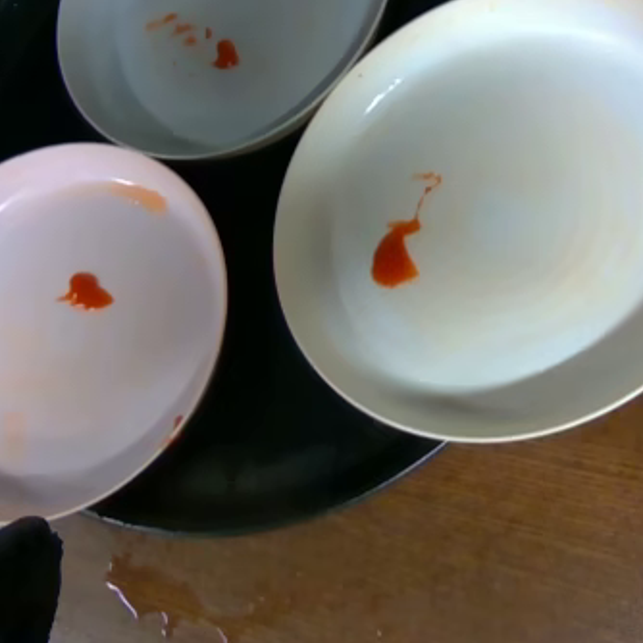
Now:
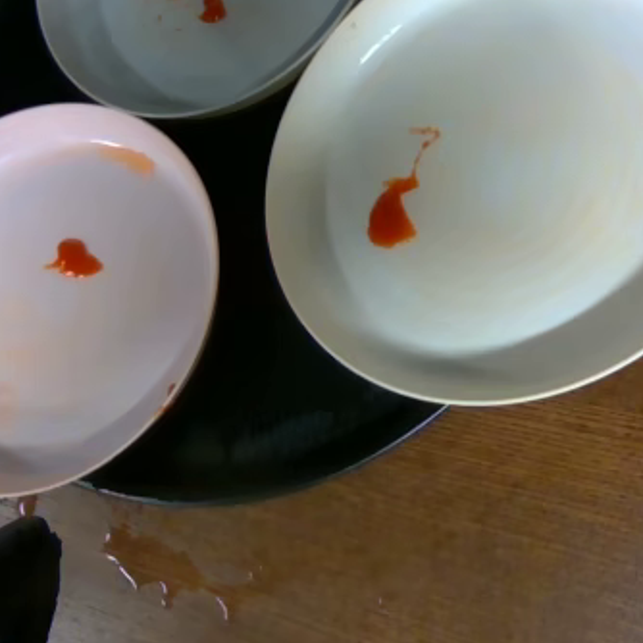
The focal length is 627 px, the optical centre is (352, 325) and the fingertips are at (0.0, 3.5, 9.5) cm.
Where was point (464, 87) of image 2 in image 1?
[465, 137]
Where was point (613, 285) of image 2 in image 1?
[607, 328]
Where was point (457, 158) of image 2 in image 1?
[457, 204]
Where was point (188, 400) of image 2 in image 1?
[194, 432]
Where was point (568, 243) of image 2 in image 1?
[564, 286]
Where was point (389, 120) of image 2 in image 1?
[393, 165]
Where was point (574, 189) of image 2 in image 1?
[569, 235]
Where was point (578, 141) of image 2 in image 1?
[573, 190]
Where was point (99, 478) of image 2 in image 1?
[104, 508]
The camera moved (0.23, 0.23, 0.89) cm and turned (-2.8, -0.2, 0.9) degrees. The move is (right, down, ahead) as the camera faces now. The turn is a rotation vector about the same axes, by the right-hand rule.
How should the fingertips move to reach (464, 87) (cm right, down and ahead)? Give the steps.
In image 1: (465, 137)
Lens distortion: small
Corrected for the turn = (465, 137) rotated by (2.8, 0.2, -0.9) degrees = (466, 101)
Parallax in y = 101 − 87 = 14 px
Pixels from centre = 101 − 325 = -224 px
Depth = (focal length × move down − pixels from centre × move ahead) / parallax = (627 × 0.23 − (-224) × 0.89) / 14 = (144.21 − (-199.36)) / 14 = 343.57 / 14 = 24.5 cm
Right of the camera = (x − centre x) × depth / focal length = (464 − 352) × 24.5 / 627 = 4.4 cm
Down from the camera = (y − centre y) × depth / focal length = (87 − 325) × 24.5 / 627 = -9.3 cm
From the fingertips = (right, down, depth) − fingertips = (4.4, -9.3, 24.5) − (0.0, 3.5, 9.5) = (4.4, -12.8, 15.0) cm
Between the fingers? no
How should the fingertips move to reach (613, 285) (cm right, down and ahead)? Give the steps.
In image 1: (607, 328)
Lens distortion: small
Corrected for the turn = (607, 328) rotated by (2.8, 0.2, -0.9) degrees = (610, 293)
Parallax in y = 293 − 285 = 8 px, too small to triangulate
Depth ≈ 21.2 cm
Right of the camera = (x − centre x) × depth / focal length = (613 − 352) × 21.2 / 627 = 8.8 cm
Down from the camera = (y − centre y) × depth / focal length = (285 − 325) × 21.2 / 627 = -1.4 cm
From the fingertips = (right, down, depth) − fingertips = (8.8, -1.4, 21.2) − (0.0, 3.5, 9.5) = (8.8, -4.9, 11.7) cm
Between the fingers? no
